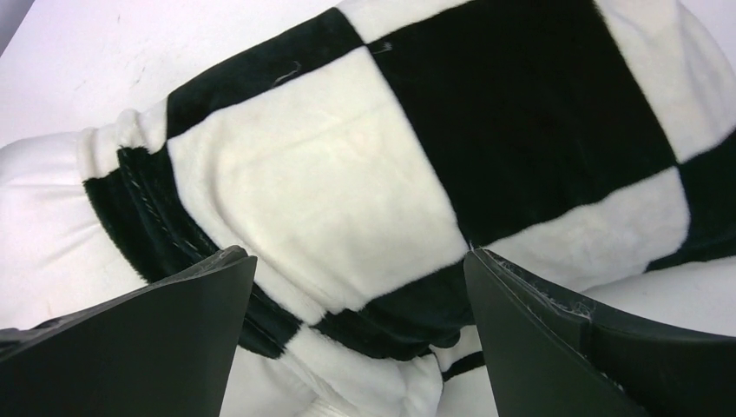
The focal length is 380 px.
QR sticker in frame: no
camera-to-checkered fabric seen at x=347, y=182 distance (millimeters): 220
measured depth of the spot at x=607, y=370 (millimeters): 65
